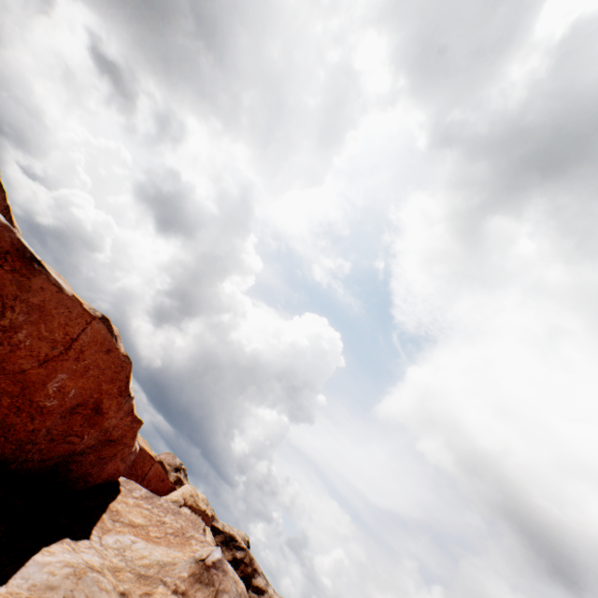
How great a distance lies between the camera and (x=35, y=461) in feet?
60.5

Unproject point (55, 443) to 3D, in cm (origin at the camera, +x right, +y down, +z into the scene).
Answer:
(-1507, 894, 1852)

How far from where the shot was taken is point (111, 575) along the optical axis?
15.6 meters

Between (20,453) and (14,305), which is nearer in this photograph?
(14,305)

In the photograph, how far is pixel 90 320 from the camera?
49.0 feet

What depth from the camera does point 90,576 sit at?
1305cm

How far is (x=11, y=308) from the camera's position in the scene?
39.4ft

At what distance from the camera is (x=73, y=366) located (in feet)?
50.4

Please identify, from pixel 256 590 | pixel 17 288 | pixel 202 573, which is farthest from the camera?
pixel 256 590

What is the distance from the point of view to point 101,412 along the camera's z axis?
19250mm

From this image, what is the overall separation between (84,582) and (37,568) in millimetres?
1938

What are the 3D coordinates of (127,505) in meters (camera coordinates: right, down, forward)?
(-14.09, 16.93, 24.56)

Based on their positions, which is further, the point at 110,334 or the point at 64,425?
the point at 64,425

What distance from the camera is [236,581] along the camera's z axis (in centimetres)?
2097

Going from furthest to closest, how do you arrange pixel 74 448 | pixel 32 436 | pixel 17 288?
pixel 74 448, pixel 32 436, pixel 17 288

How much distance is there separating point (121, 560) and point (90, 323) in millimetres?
14559

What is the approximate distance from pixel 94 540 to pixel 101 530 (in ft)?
6.85

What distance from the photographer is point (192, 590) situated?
16.9m

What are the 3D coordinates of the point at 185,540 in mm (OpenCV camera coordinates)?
(-8810, 18744, 23203)

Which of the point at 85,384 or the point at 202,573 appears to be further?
the point at 202,573

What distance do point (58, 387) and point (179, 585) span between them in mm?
12960

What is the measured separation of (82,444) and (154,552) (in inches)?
337

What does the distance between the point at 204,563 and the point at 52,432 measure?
1204cm
